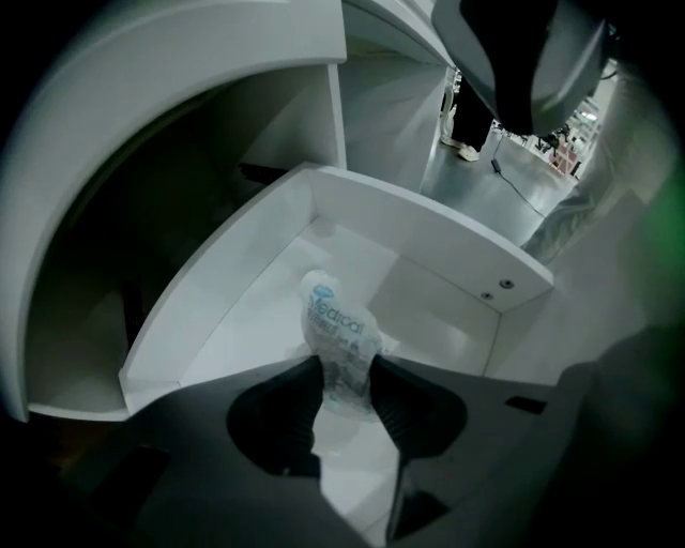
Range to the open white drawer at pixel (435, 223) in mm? 135 mm
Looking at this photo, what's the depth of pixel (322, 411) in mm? 134 mm
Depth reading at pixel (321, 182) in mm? 180 mm
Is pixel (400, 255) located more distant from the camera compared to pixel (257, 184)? no
